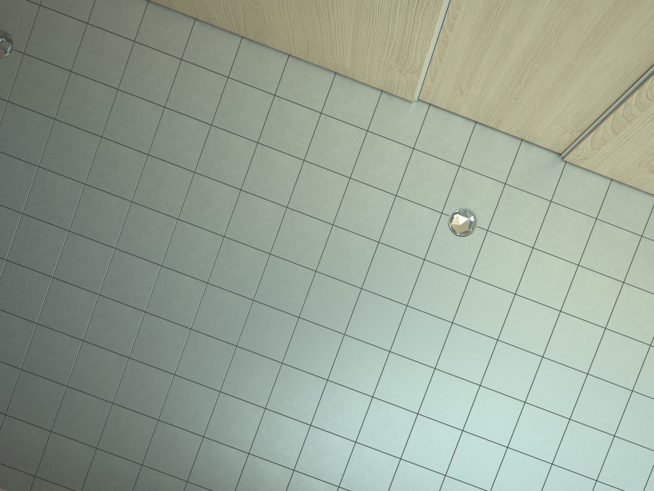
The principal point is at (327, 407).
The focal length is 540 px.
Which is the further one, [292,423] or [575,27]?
[292,423]

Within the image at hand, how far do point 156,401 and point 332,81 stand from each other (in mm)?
2391

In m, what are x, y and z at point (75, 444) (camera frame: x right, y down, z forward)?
(-1.68, 0.24, 3.64)

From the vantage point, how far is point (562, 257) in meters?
3.59

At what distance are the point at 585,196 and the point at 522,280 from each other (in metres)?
0.68

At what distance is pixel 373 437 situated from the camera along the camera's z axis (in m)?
3.64

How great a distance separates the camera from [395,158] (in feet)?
11.7

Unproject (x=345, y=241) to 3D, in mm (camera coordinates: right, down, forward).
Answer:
(120, -1095, 3580)

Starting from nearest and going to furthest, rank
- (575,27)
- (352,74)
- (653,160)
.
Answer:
(575,27), (653,160), (352,74)

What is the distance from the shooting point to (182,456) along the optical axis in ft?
11.9

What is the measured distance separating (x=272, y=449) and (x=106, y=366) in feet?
4.05

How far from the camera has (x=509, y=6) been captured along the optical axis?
2525 millimetres

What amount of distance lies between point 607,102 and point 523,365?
1540 millimetres

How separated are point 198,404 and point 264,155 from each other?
1687mm

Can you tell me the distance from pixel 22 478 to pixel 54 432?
38cm

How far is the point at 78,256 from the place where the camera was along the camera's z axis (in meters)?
3.58

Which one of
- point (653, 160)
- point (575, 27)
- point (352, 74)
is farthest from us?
point (352, 74)

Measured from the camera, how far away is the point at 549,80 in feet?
9.54

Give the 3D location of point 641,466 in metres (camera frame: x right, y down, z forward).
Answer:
(2.12, 0.39, 3.65)

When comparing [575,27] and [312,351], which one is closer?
[575,27]

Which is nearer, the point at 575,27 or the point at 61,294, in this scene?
the point at 575,27

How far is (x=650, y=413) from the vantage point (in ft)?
11.9

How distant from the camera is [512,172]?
3562 millimetres
